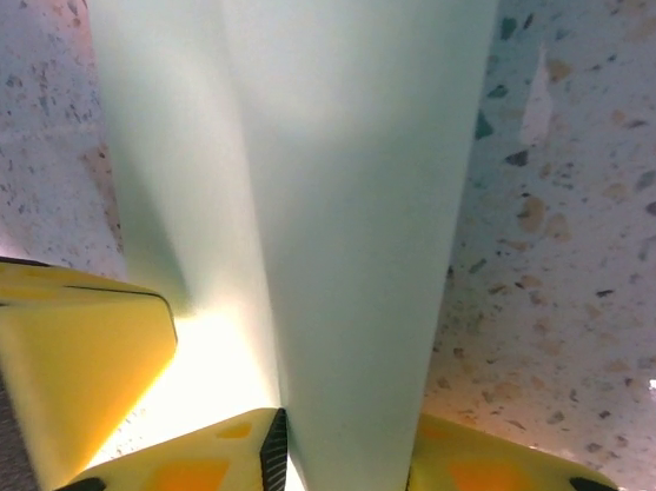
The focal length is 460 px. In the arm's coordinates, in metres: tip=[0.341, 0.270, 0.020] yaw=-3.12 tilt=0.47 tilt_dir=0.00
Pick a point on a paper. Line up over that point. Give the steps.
Paper: at (349, 207)
Spot straight below the gripper: (333, 430)
Error right in the image: about 0.001 m
Error up in the image: about 0.046 m
Image right, in the arm's axes = (cos(yaw), sin(yaw)) = (cos(-3.12), sin(-3.12)) = (-1.000, -0.022)
Image up, in the arm's axes = (-sin(yaw), cos(yaw)) = (0.022, -1.000)
Move = error right * image right + error up * image up = 0.001 * (-1.000, -0.022) + 0.046 * (0.022, -1.000) = (0.000, -0.046) m
Goal = tip + move = (0.341, 0.270) + (0.000, -0.046) = (0.341, 0.224) m
Distance to move = sqrt(0.000^2 + (-0.046)^2) = 0.046 m
Lined up before the move (within 0.02 m)? 0.046 >= 0.02, so no
